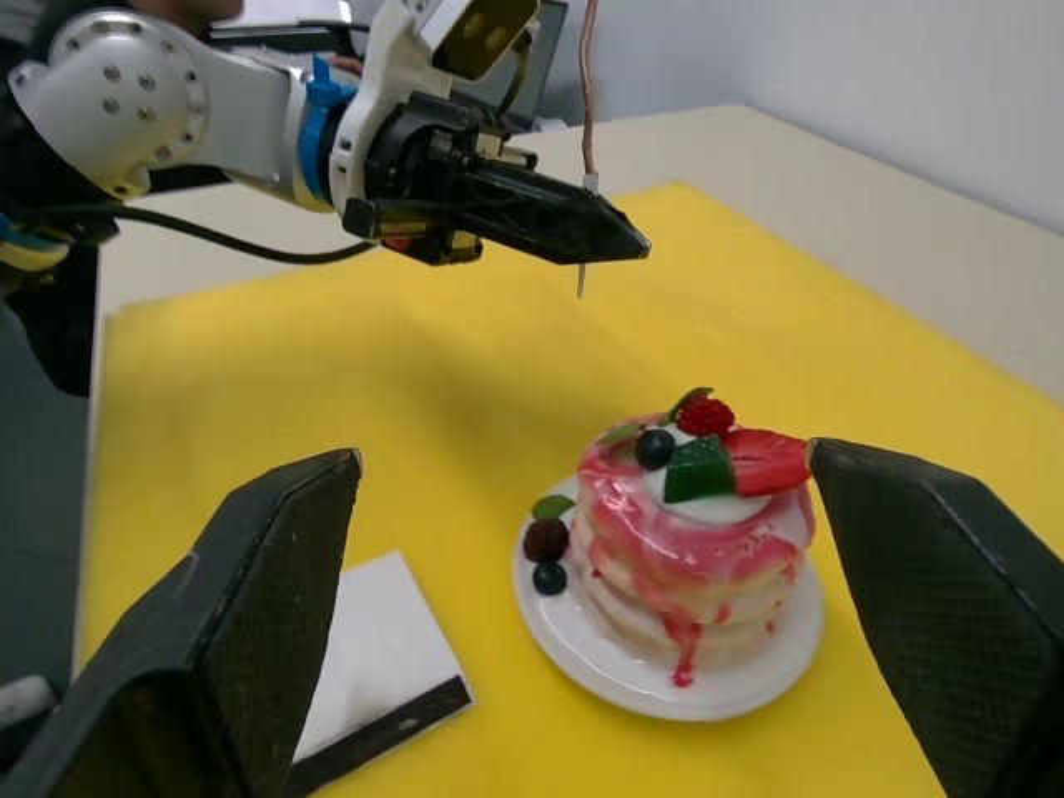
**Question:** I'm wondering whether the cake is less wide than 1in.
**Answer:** no

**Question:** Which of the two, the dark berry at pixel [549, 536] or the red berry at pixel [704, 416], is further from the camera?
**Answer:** the dark berry

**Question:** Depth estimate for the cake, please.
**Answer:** 8.2in

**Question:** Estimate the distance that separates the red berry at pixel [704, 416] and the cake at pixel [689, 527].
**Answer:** 1.6in

